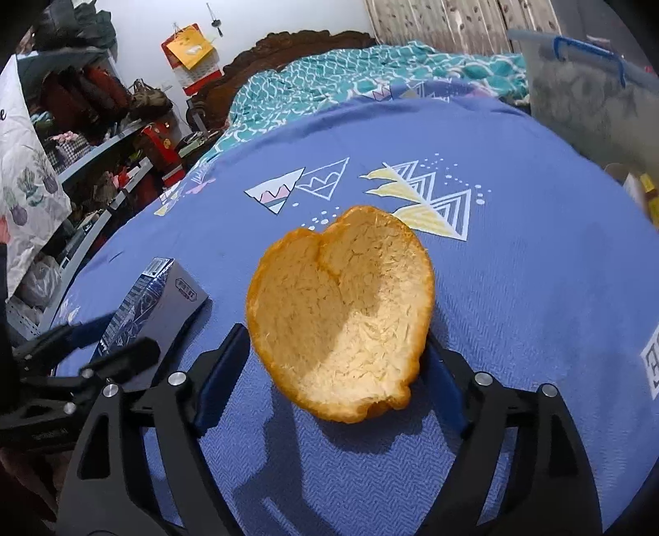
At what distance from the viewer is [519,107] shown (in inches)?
15.15

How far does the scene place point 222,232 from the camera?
26.8cm

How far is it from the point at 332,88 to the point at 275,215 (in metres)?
1.13

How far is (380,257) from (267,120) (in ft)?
3.36

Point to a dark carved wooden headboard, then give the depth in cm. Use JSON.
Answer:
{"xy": [288, 50], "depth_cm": 154.5}

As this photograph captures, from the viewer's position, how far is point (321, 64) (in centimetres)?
150.6

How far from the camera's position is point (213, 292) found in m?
0.20

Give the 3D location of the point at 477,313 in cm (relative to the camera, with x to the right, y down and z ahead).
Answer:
(8.1, 2.6, 12.0)

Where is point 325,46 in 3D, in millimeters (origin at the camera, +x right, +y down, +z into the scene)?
(-32, -1863, 1567)

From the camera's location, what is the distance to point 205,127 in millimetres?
1789

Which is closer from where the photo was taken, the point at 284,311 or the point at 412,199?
the point at 284,311

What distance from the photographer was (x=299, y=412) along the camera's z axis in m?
0.12

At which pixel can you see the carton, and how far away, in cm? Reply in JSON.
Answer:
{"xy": [153, 305], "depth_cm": 14.6}

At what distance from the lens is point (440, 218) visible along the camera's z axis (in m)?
0.18

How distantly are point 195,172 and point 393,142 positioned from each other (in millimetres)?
508

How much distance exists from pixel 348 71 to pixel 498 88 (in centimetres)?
142.7

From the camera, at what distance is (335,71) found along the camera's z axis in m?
1.45

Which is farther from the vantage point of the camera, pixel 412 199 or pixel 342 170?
pixel 342 170

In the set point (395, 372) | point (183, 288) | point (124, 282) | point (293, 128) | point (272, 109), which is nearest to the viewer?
point (395, 372)
